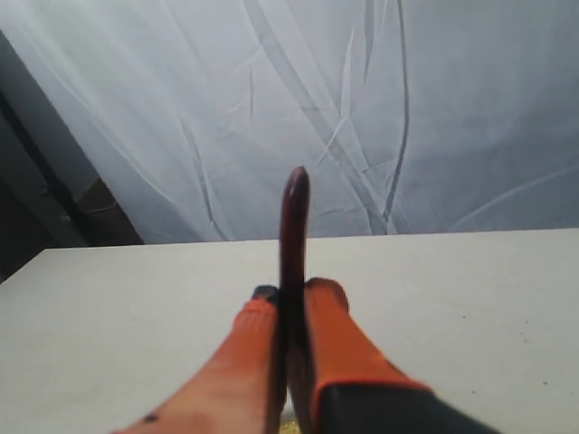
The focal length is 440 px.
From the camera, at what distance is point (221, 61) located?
0.531m

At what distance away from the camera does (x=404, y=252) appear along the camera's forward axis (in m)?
0.376

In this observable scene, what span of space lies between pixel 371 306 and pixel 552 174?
0.239m

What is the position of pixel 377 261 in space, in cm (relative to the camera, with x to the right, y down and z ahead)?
(7.6, 5.4, 38.1)

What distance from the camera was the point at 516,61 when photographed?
39.0 centimetres

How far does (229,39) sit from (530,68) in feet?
1.010

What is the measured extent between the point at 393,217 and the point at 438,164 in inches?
3.96

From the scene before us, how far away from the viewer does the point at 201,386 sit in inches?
2.55

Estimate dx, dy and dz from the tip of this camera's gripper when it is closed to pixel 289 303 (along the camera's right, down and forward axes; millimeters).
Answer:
(-1, -9, -15)

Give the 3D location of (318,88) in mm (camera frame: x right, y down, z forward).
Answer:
(34, -123, 496)

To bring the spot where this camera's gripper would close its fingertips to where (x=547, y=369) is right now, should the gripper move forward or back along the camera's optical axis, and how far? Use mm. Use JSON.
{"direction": "forward", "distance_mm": 125}

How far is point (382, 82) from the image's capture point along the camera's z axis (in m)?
0.459

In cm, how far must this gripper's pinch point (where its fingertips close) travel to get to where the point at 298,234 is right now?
2.8

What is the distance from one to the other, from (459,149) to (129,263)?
0.418m

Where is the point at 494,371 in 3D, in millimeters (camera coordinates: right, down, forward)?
(118, 99, 257)

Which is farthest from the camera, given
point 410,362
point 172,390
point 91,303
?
point 91,303

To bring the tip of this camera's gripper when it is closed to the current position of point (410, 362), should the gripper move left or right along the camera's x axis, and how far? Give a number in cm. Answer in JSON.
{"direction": "right", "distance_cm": 7.5}

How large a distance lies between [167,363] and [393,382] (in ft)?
1.156

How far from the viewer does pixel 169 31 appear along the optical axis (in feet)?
1.762

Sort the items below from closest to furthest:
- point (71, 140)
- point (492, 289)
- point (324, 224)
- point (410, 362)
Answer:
point (410, 362) < point (492, 289) < point (324, 224) < point (71, 140)

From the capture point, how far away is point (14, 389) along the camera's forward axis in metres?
0.437

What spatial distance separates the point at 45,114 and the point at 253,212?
39.3 centimetres

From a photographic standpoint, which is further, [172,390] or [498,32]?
[498,32]

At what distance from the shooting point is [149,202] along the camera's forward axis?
30.15 inches

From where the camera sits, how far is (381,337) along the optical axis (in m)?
0.310

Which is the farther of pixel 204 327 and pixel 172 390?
pixel 204 327

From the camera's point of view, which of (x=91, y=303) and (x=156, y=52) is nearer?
(x=91, y=303)
